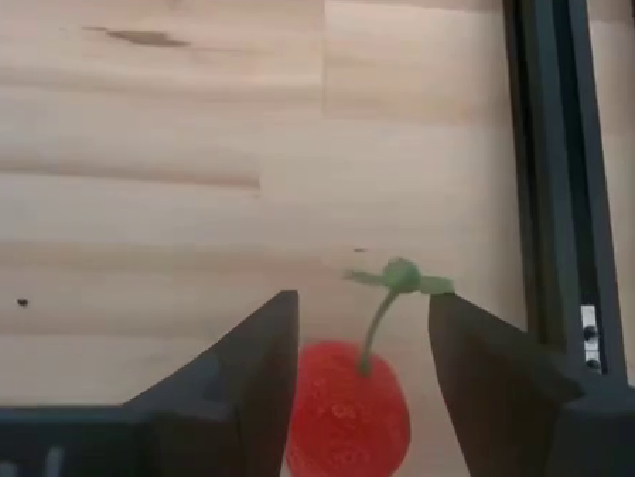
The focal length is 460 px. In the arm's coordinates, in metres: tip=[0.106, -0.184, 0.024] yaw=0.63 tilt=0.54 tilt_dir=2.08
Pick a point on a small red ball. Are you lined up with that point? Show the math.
Small red ball: pixel (348, 440)
Spot straight below the gripper: (349, 305)
Gap right in the image ≈ -0.003 m
Gap up in the image ≈ -0.038 m
Image right, in the arm's axes = (cos(yaw), sin(yaw)) = (cos(0.63), sin(0.63)) = (0.808, 0.589)
Image up, in the arm's axes = (-sin(yaw), cos(yaw)) = (-0.589, 0.808)
Move = gap right · image right + gap up · image up = -0.003 · (0.808, 0.589) + (-0.038) · (-0.589, 0.808) = (0.020, -0.032) m
New position = tip + move = (0.106, -0.184) + (0.020, -0.032) = (0.126, -0.216) m
Distance to move = √(0.020² + (-0.032)²) = 0.038 m
Lined up (within 0.02 m)? 0.038 ≥ 0.02, so no
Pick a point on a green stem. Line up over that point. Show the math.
Green stem: pixel (392, 293)
Spot straight below the gripper: (349, 305)
Gap right in the image ≈ 0.014 m
Gap up in the image ≈ 0.004 m
Image right, in the arm's axes = (cos(yaw), sin(yaw)) = (cos(0.63), sin(0.63)) = (0.808, 0.589)
Image up, in the arm's axes = (-sin(yaw), cos(yaw)) = (-0.589, 0.808)
Move = gap right · image right + gap up · image up = 0.014 · (0.808, 0.589) + 0.004 · (-0.589, 0.808) = (0.009, 0.011) m
New position = tip + move = (0.106, -0.184) + (0.009, 0.011) = (0.115, -0.173) m
Distance to move = √(0.009² + 0.011²) = 0.014 m
Lined up to begin with (within 0.02 m)? 0.014 < 0.02, so yes
